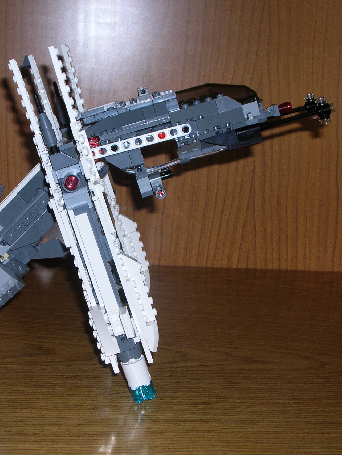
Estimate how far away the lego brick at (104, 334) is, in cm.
60.2
